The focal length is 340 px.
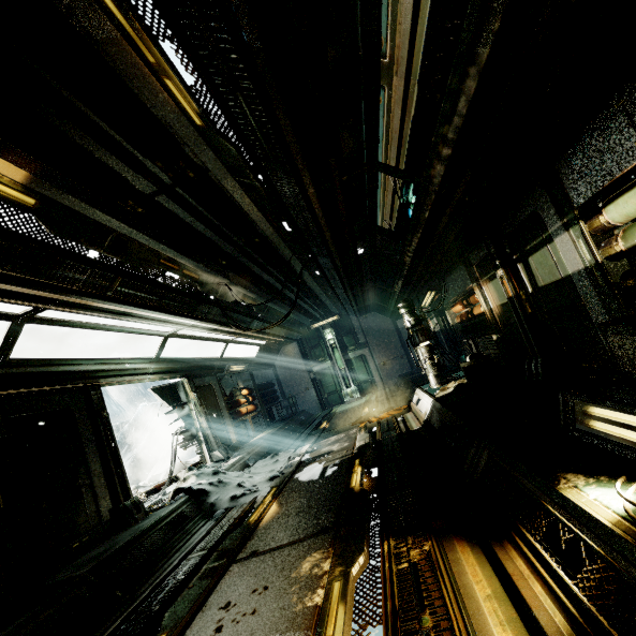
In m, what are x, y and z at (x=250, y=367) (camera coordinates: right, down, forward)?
(-3.04, 2.24, 15.48)

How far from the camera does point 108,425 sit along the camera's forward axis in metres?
6.68

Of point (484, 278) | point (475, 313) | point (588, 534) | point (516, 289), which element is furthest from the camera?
point (475, 313)

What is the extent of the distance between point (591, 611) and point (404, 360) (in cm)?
1655

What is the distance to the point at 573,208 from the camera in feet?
12.6

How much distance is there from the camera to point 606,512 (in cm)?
192

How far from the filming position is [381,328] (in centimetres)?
1832

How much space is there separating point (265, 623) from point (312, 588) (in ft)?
1.54

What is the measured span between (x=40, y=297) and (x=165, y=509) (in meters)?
4.31

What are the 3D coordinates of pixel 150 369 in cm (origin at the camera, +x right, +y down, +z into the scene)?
(-412, 128, 851)

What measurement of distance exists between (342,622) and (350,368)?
16.0 metres

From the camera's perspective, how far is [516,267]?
5.65m

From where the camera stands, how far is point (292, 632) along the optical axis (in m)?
2.58

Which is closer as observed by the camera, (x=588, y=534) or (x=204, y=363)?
(x=588, y=534)

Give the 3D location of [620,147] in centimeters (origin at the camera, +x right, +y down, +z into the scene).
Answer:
(266, -149, 300)

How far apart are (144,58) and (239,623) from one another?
15.9 ft

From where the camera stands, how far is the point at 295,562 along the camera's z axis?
3.60 meters

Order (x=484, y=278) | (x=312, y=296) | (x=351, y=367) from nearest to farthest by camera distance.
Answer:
(x=484, y=278), (x=312, y=296), (x=351, y=367)

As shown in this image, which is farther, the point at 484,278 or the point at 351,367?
the point at 351,367

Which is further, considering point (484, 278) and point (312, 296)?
point (312, 296)

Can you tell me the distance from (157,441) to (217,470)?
1686cm

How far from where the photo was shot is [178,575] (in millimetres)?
4350

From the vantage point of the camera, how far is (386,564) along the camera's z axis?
2.91 m
